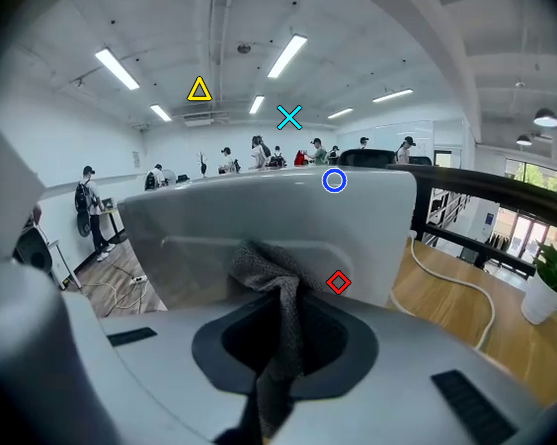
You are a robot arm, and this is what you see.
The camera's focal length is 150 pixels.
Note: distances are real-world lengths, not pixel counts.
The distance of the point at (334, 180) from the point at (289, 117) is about 5.77 metres.
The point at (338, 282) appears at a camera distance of 0.11 metres.
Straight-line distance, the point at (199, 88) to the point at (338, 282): 4.87 metres.
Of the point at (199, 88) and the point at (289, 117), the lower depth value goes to the point at (199, 88).
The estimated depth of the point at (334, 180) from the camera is 0.09 metres.
